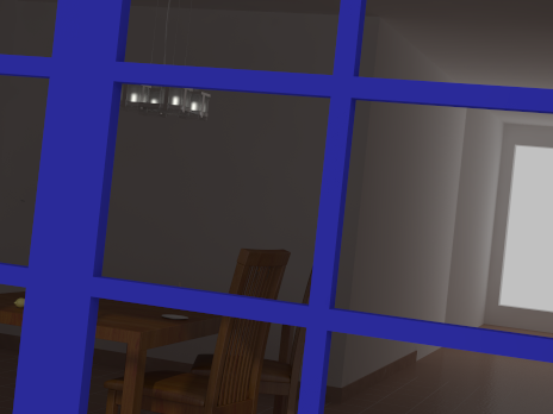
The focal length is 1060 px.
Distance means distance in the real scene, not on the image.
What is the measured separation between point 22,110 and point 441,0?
10.6 ft

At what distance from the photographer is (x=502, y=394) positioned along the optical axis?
25.6 feet

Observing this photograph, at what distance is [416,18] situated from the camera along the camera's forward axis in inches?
264

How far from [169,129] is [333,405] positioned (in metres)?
2.16

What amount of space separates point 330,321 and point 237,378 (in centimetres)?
265

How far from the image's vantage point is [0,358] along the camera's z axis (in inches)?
281

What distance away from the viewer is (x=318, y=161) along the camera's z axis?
6875mm

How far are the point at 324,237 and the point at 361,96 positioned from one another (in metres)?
0.21

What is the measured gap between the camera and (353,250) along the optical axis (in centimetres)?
678

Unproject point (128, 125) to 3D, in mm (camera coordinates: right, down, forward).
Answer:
(-1029, -567, 7333)

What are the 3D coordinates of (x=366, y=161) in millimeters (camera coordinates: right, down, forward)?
(581, -297, 6813)

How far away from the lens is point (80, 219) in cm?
165

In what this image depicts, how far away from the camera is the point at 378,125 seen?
7.02m

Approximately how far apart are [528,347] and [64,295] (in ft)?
2.33

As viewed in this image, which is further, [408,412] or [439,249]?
[439,249]

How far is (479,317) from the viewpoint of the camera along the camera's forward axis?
1265 centimetres

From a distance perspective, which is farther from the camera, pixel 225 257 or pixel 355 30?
pixel 225 257

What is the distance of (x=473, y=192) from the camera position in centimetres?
1125

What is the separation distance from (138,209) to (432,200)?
2896 mm

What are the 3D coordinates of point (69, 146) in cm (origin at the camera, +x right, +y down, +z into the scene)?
(-32, -9, 166)

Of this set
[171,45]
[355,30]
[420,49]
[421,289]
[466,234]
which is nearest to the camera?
[355,30]

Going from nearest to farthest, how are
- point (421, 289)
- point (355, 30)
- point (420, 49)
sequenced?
point (355, 30)
point (420, 49)
point (421, 289)

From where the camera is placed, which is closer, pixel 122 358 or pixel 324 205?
pixel 324 205
